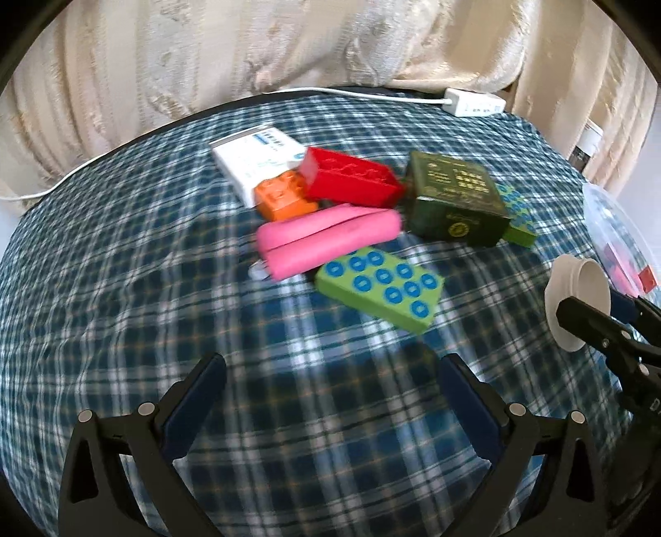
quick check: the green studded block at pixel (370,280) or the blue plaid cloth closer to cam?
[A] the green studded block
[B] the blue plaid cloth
B

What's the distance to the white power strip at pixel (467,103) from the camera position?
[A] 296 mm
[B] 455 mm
A

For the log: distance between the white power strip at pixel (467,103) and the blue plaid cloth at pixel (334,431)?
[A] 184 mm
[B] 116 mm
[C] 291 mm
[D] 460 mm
D

